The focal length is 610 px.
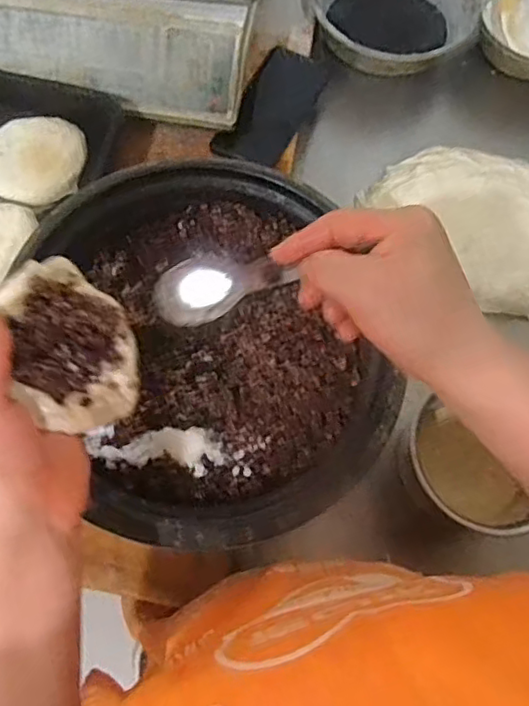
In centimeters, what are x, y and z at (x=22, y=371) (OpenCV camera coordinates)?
(-13.8, 1.0, 33.8)

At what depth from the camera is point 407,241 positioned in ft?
1.058

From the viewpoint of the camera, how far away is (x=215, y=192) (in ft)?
1.661

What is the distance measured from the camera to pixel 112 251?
1.684ft

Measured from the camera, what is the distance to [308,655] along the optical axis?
0.875ft

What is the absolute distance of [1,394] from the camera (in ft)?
1.011

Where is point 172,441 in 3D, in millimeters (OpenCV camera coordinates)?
(-66, 62, 432)

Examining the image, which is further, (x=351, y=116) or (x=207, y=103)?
(x=351, y=116)

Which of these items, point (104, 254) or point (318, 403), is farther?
point (104, 254)

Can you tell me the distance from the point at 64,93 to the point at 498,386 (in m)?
0.520

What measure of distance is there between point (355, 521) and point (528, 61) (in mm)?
544

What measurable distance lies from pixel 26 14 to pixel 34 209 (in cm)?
20.8

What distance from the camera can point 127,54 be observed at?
61.5cm

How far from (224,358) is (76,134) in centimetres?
31.7

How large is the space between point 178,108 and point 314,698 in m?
0.567

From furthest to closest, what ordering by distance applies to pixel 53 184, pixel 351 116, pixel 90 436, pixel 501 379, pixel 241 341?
1. pixel 351 116
2. pixel 53 184
3. pixel 241 341
4. pixel 90 436
5. pixel 501 379

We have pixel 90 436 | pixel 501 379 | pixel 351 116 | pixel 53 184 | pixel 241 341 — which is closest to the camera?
pixel 501 379

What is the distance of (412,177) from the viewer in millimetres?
670

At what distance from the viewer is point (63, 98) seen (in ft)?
2.013

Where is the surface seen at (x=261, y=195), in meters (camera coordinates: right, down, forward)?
(-0.004, -0.129, 0.496)

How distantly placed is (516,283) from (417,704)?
507 mm

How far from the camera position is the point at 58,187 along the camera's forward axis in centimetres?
59.9

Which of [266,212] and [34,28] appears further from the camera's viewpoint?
[34,28]
